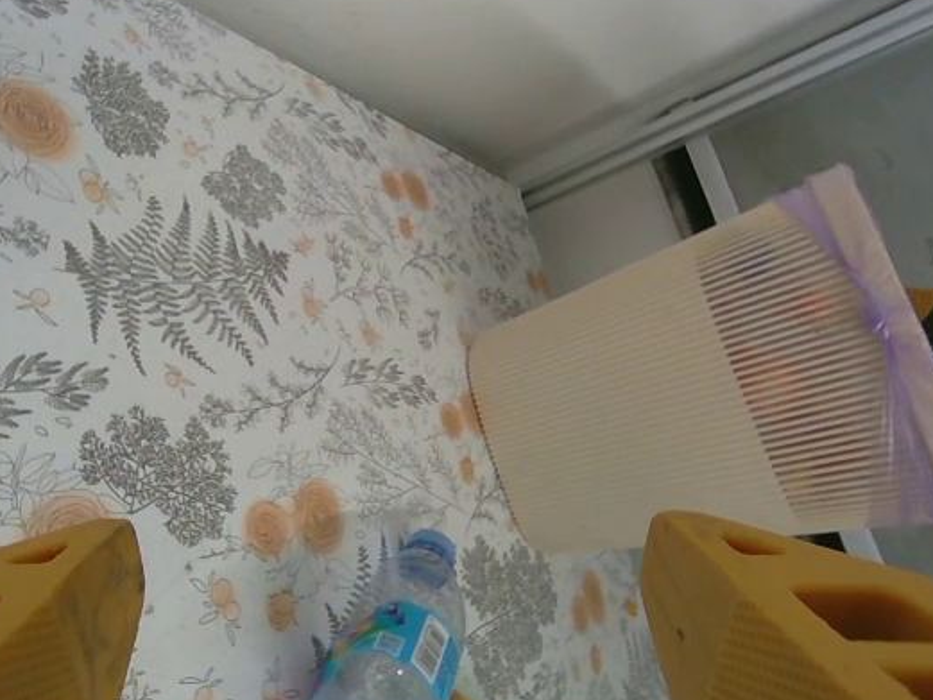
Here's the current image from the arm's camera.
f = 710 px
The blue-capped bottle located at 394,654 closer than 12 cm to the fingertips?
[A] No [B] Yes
[A] No

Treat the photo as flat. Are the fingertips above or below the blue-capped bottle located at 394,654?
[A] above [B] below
[A] above

